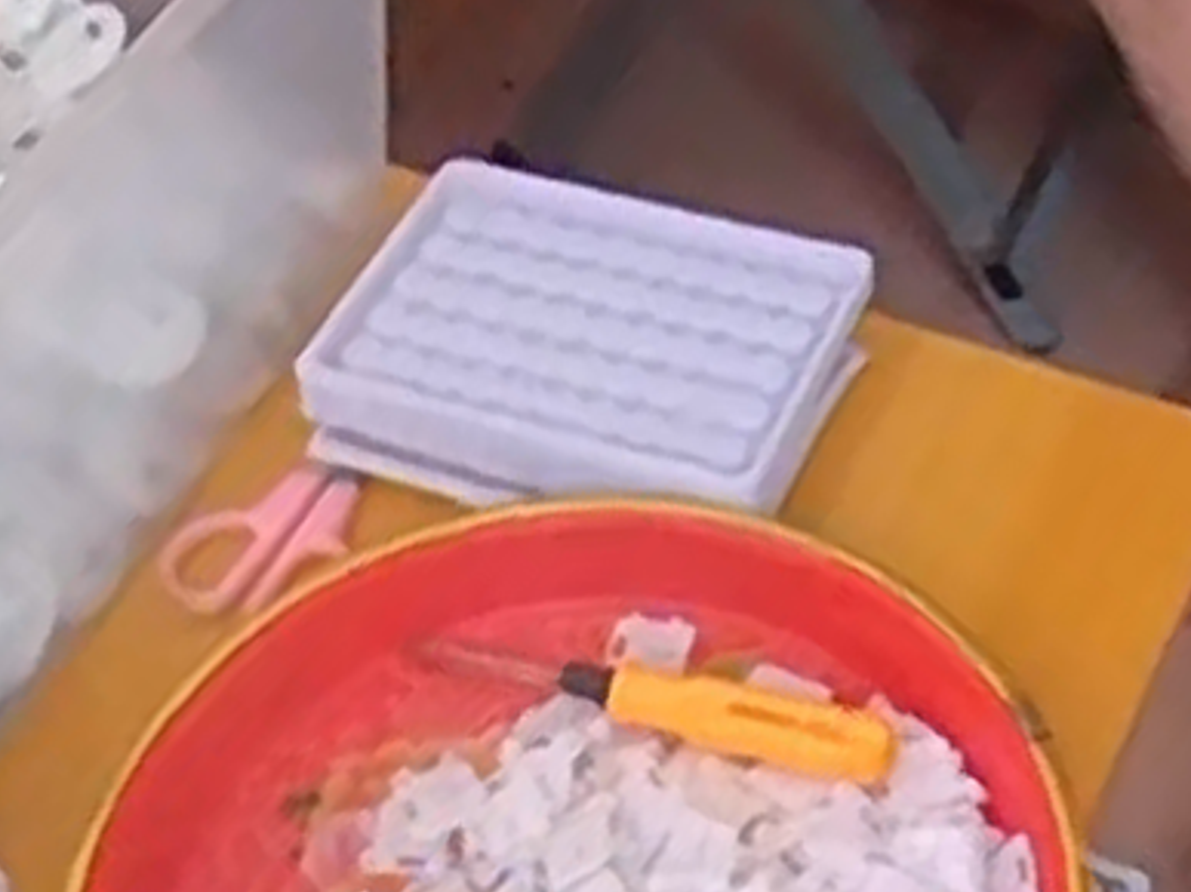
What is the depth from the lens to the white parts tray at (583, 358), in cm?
57.1
